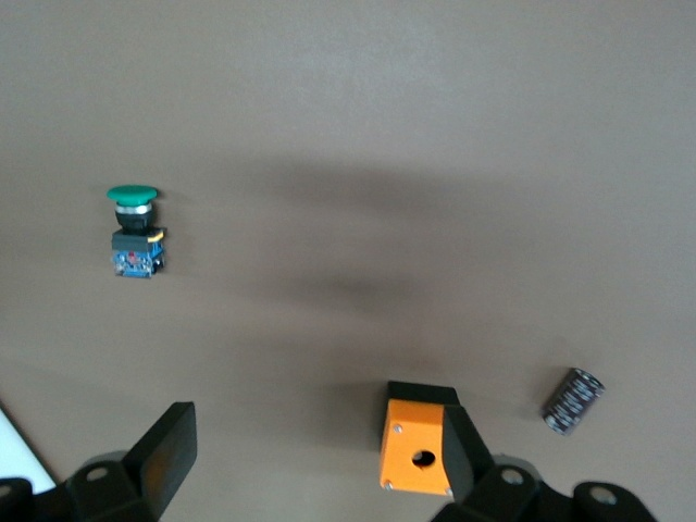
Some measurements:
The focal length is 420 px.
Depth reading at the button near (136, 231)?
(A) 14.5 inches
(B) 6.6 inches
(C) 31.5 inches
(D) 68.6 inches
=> (A)
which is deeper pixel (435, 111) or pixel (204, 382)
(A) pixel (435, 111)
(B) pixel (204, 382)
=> (B)
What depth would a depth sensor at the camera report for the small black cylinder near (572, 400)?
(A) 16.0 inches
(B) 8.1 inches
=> (A)
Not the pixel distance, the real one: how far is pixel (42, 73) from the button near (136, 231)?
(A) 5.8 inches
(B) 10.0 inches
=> (A)
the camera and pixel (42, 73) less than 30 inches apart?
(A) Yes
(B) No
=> (A)
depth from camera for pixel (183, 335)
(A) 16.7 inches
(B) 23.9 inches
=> (A)
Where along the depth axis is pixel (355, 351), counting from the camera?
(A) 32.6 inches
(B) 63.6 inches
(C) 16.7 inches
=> (C)
